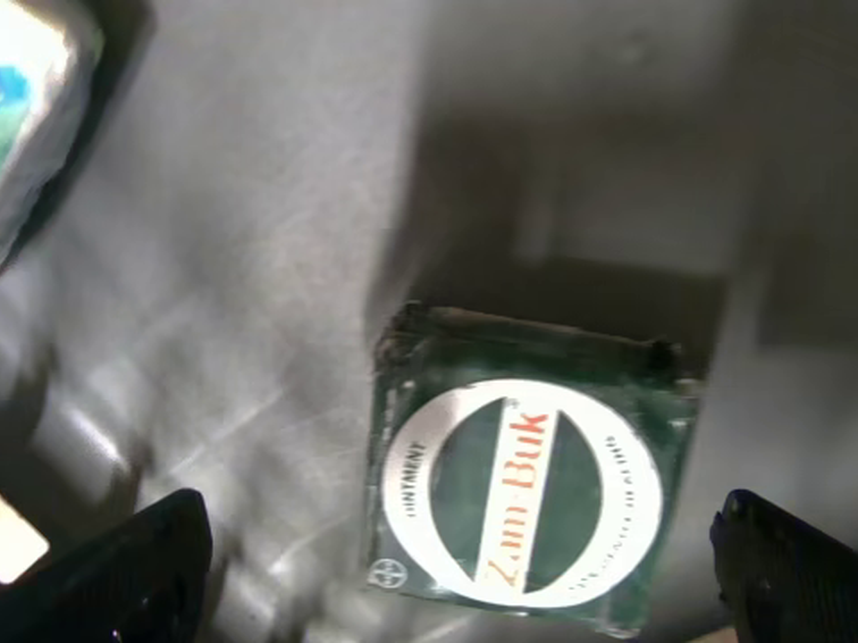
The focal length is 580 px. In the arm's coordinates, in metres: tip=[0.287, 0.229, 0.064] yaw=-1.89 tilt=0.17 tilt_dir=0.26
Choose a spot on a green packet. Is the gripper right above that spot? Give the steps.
Green packet: pixel (533, 413)
Where the gripper would land: (459, 478)
Offset right in the picture: about 0.013 m
Offset up in the picture: about 0.015 m
Picture right, in the arm's axes = (cos(yaw), sin(yaw)) = (cos(-1.89), sin(-1.89)) = (-0.314, -0.949)
Picture up, in the arm's axes = (-sin(yaw), cos(yaw)) = (0.949, -0.314)
Move = offset right * picture right + offset up * picture up = 0.013 * (-0.314, -0.949) + 0.015 * (0.949, -0.314) = (0.010, -0.017) m
Target = tip + move = (0.287, 0.229) + (0.010, -0.017) = (0.297, 0.212) m
Distance to move = sqrt(0.010^2 + (-0.017)^2) = 0.01972 m
Lined up (within 0.02 m)? 0.01972 < 0.02, so yes
